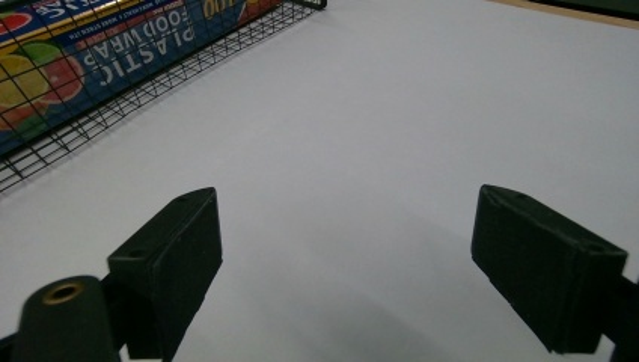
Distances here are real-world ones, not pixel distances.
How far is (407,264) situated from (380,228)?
2.2cm

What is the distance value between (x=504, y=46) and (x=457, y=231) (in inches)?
7.59

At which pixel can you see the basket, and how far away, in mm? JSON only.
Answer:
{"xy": [91, 113], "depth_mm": 225}

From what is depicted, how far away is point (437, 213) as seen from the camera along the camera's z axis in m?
0.16

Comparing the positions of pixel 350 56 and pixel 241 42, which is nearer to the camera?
pixel 350 56

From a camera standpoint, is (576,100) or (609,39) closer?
(576,100)

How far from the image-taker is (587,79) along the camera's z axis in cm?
23.1

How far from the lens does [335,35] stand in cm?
28.6

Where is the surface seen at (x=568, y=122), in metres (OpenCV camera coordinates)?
(0.156, -0.037, 0.202)

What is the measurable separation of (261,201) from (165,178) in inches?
2.35

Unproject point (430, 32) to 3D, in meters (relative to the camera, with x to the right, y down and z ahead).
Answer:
(0.098, -0.130, 0.284)

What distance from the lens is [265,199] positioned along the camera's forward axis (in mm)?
173

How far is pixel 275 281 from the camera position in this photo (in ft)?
0.47

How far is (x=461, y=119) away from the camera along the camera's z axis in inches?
8.20

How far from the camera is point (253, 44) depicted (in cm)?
28.2

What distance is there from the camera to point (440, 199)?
0.17 metres

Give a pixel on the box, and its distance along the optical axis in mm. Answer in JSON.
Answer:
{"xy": [83, 52], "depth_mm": 210}

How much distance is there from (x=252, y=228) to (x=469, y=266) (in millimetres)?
102

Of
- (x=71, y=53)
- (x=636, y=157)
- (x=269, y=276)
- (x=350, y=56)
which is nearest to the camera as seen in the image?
(x=269, y=276)
